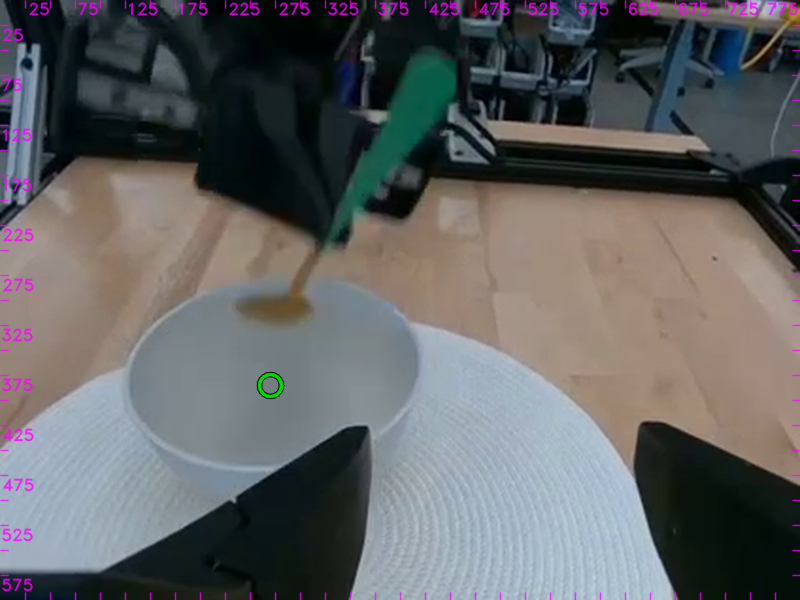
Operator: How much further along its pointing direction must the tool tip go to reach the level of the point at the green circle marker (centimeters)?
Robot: 23.7 centimeters
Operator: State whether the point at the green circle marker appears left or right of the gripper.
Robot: left
